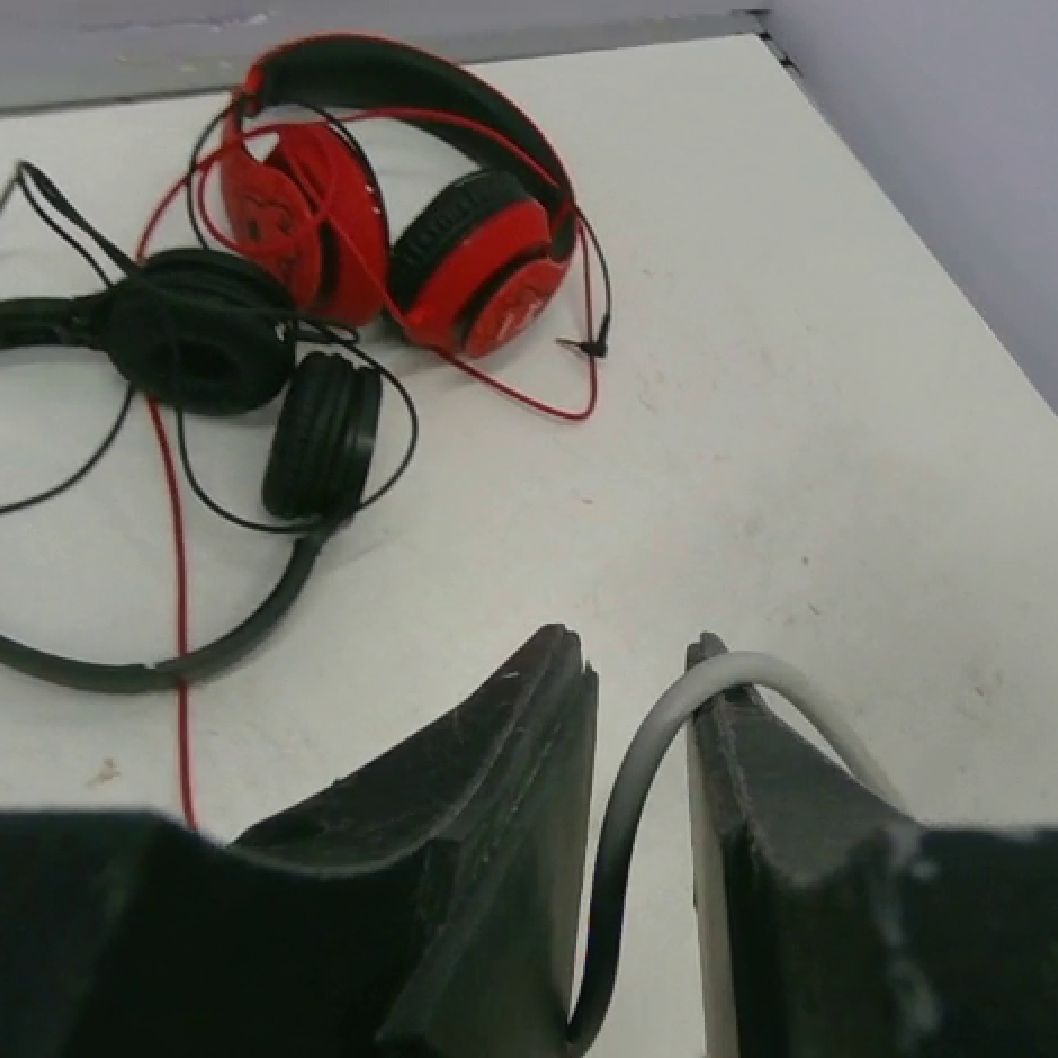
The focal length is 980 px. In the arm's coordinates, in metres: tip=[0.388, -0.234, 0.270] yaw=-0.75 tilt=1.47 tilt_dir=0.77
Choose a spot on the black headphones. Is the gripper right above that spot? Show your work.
Black headphones: pixel (196, 323)
Where the gripper would land: (293, 929)
Offset right in the picture: about -0.089 m
Offset up in the picture: about 0.193 m
Picture right, in the arm's axes = (cos(yaw), sin(yaw)) = (cos(-0.75), sin(-0.75)) = (0.732, -0.682)
Picture up, in the arm's axes = (-sin(yaw), cos(yaw)) = (0.682, 0.732)
Move = offset right * picture right + offset up * picture up = -0.089 * (0.732, -0.682) + 0.193 * (0.682, 0.732) = (0.066, 0.202) m
New position = tip + move = (0.388, -0.234) + (0.066, 0.202) = (0.454, -0.032) m
Length of the move = sqrt(0.066^2 + 0.202^2) = 0.213 m
Lined up (within 0.02 m)? 0.213 >= 0.02, so no
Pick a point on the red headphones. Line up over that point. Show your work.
Red headphones: pixel (469, 275)
Where the gripper would land: (293, 929)
Offset right in the picture: about 0.004 m
Offset up in the picture: about 0.255 m
Picture right, in the arm's axes = (cos(yaw), sin(yaw)) = (cos(-0.75), sin(-0.75)) = (0.732, -0.682)
Picture up, in the arm's axes = (-sin(yaw), cos(yaw)) = (0.682, 0.732)
Move = offset right * picture right + offset up * picture up = 0.004 * (0.732, -0.682) + 0.255 * (0.682, 0.732) = (0.177, 0.184) m
New position = tip + move = (0.388, -0.234) + (0.177, 0.184) = (0.565, -0.050) m
Length of the move = sqrt(0.177^2 + 0.184^2) = 0.255 m
Already lined up (within 0.02 m)? 0.255 >= 0.02, so no
